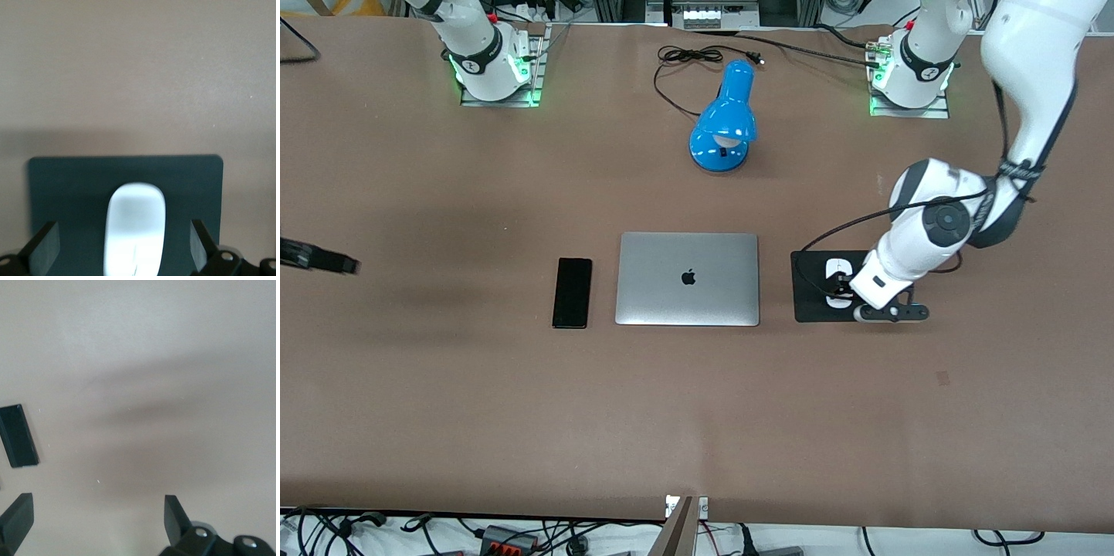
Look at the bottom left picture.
Along the approach axis only, how far from the fingertips to the phone at (16, 435)?
Answer: 374 millimeters.
Work out how far left or right the phone at (16, 435) is from the claw.
Answer: Left by 226 millimeters.
